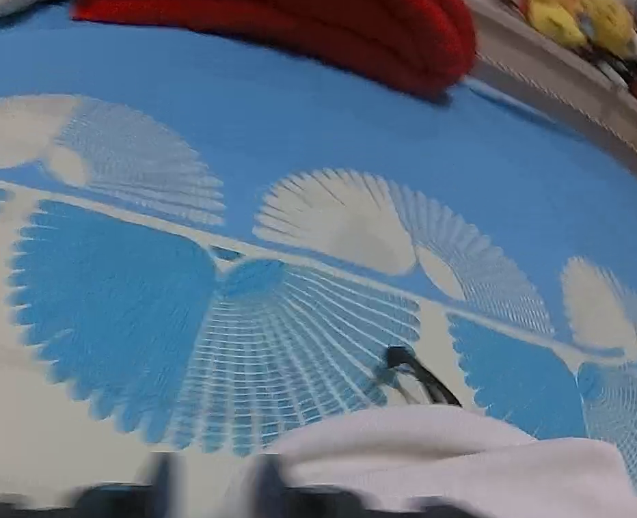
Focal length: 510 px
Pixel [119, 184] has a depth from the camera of 13.8 in.
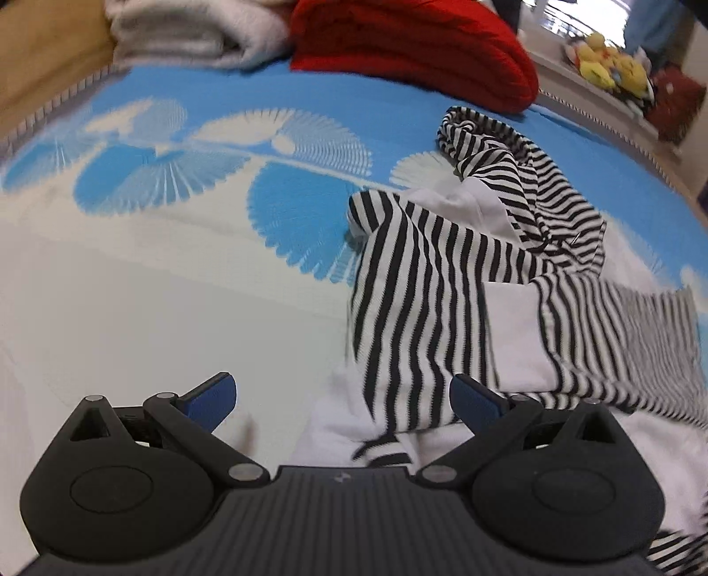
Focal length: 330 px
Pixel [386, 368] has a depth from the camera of 8.3 in.
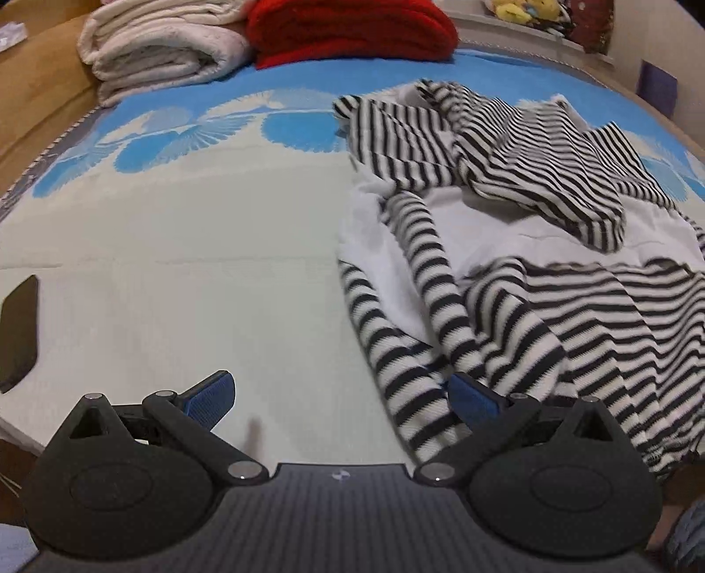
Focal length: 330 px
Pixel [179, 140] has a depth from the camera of 18.3 in.
